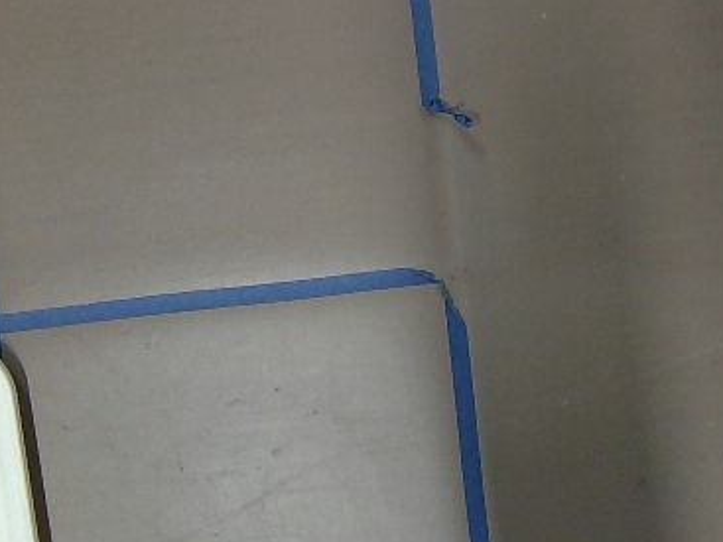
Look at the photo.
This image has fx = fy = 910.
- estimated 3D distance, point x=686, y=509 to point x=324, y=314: 22 cm
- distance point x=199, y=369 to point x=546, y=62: 24 cm
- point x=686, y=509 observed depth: 47 cm
